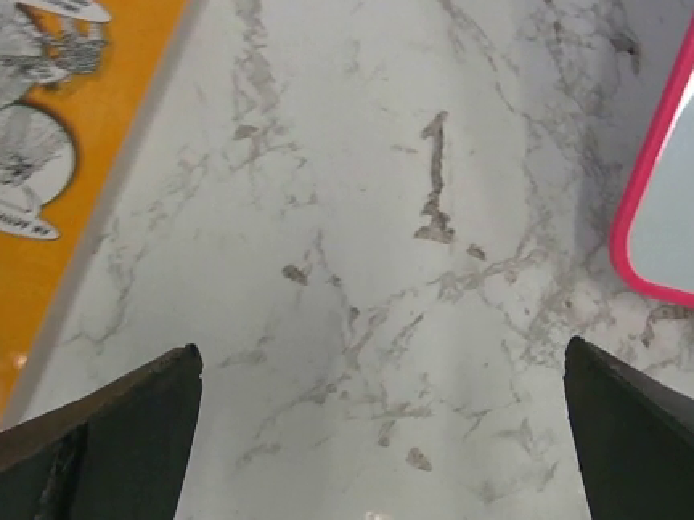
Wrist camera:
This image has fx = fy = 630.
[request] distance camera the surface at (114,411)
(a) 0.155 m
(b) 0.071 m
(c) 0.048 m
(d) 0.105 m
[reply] d
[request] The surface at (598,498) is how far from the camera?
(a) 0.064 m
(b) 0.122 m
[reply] b
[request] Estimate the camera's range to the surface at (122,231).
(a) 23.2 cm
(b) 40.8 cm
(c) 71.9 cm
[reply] a
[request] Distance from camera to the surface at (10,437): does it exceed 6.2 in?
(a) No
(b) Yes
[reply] a
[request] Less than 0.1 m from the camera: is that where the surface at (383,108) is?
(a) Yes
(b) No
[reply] b
